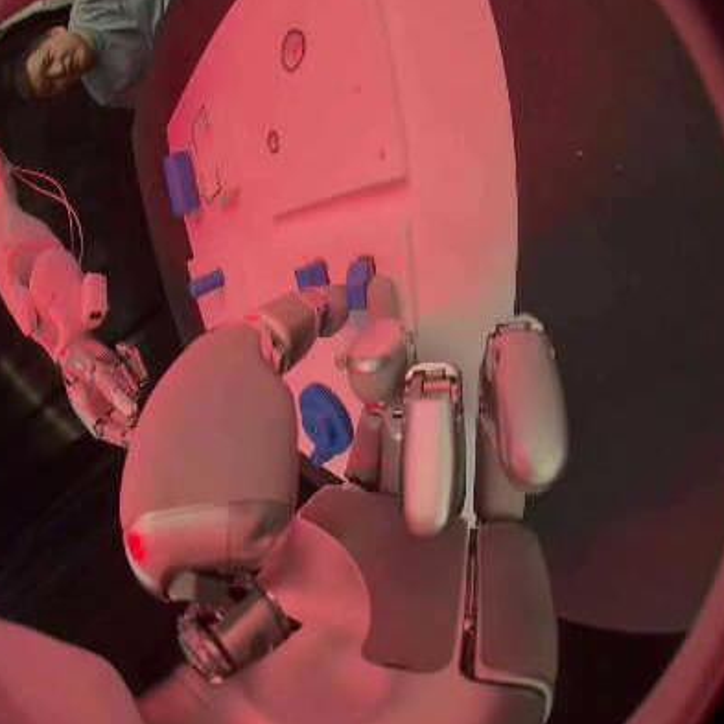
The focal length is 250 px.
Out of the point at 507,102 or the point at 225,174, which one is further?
the point at 225,174

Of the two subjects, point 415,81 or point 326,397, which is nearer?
point 415,81

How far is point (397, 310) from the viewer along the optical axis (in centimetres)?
13.4

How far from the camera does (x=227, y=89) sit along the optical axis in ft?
0.443

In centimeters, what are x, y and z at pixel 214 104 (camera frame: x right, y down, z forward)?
(-12.9, -18.7, 15.0)

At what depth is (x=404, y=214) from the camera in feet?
0.380

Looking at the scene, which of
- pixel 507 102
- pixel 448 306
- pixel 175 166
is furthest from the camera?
pixel 175 166

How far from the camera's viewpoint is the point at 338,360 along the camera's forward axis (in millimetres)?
183

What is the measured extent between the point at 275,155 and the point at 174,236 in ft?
1.134

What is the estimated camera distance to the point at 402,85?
8.7 centimetres

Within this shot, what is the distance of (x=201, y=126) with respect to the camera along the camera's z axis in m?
0.149

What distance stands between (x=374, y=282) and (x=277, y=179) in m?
0.094

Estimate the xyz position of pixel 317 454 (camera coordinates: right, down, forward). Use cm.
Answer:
(-4.3, 7.4, 24.1)

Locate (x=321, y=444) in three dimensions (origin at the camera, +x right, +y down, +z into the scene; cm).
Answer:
(-3.7, 6.2, 22.7)

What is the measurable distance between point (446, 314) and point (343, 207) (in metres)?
0.074

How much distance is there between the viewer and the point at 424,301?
0.129 m

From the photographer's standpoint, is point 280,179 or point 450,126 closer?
point 450,126

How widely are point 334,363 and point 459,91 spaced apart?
158 mm

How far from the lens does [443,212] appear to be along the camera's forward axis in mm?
106

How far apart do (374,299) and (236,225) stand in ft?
0.519

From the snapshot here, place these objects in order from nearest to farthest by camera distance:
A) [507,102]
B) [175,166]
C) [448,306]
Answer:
[507,102] → [448,306] → [175,166]

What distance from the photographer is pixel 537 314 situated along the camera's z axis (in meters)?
0.102

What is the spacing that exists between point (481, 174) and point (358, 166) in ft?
0.198
